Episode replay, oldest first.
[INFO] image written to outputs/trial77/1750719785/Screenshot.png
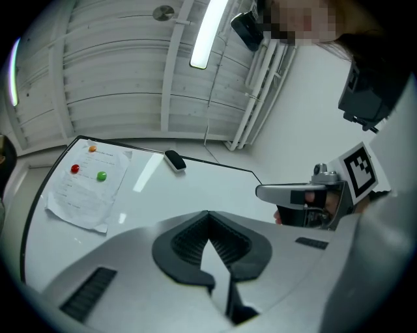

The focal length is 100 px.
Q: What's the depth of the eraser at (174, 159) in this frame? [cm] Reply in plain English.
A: The eraser at (174, 159) sits 40.5 centimetres from the camera.
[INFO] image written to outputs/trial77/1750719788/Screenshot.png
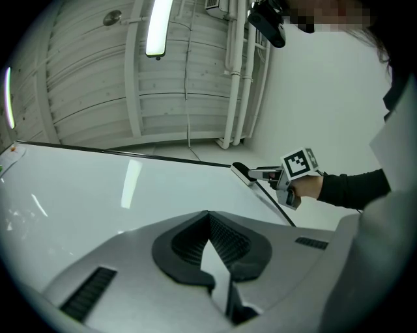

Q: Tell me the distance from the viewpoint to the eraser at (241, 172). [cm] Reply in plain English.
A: In this image, the depth of the eraser at (241, 172) is roughly 36.8 centimetres.
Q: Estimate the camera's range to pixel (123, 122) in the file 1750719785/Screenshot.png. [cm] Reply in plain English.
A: The estimated depth of pixel (123, 122) in the file 1750719785/Screenshot.png from the camera is 115.1 centimetres.
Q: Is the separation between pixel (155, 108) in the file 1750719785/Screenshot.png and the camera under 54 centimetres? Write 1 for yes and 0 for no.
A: 0
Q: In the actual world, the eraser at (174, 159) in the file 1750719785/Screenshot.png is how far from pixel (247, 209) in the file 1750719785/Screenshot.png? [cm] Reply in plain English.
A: The direct distance between the eraser at (174, 159) in the file 1750719785/Screenshot.png and pixel (247, 209) in the file 1750719785/Screenshot.png works out to 42.2 centimetres.
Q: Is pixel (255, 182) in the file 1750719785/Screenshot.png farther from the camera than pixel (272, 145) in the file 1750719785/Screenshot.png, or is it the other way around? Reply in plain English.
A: Given pixel (255, 182) in the file 1750719785/Screenshot.png and pixel (272, 145) in the file 1750719785/Screenshot.png, the farther one from the lens is pixel (272, 145) in the file 1750719785/Screenshot.png.
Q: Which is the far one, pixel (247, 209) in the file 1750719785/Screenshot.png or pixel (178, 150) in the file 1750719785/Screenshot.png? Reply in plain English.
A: Of the pair pixel (247, 209) in the file 1750719785/Screenshot.png and pixel (178, 150) in the file 1750719785/Screenshot.png, the one farther out is pixel (178, 150) in the file 1750719785/Screenshot.png.
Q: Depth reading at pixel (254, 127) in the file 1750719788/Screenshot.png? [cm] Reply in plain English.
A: In camera coordinates, pixel (254, 127) in the file 1750719788/Screenshot.png has a depth of 136.7 centimetres.
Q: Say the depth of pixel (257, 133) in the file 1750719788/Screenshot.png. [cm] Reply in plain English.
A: The estimated depth of pixel (257, 133) in the file 1750719788/Screenshot.png from the camera is 134.5 centimetres.
